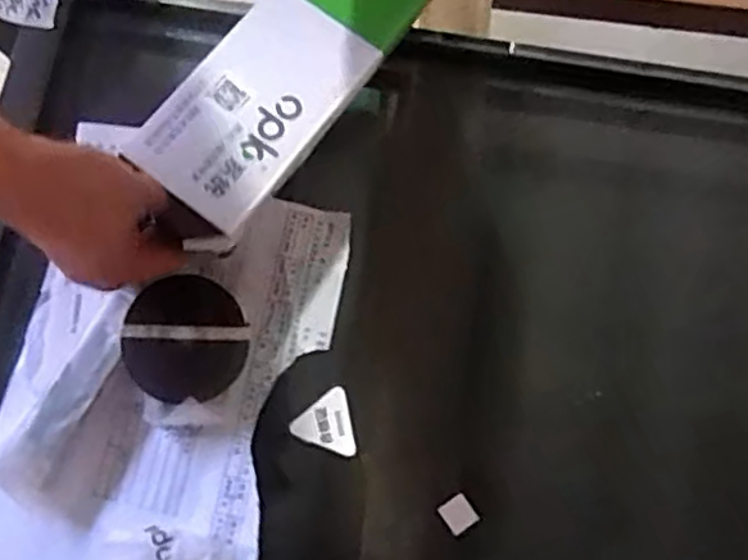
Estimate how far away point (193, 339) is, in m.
0.503
